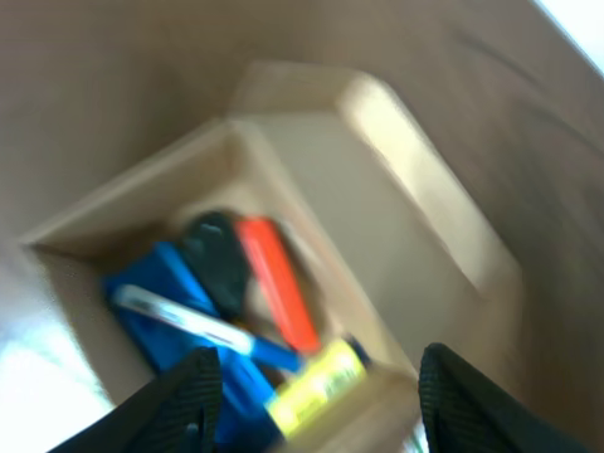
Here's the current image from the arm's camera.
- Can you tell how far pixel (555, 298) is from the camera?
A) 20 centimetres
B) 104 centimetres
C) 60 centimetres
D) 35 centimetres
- D
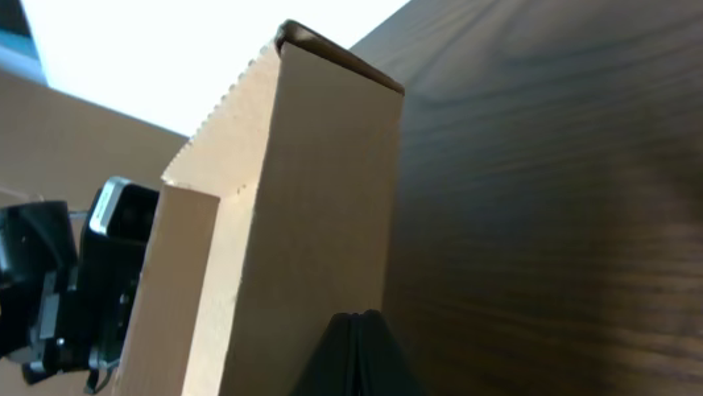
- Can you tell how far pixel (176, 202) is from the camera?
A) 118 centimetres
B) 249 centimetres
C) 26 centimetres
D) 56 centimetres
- C
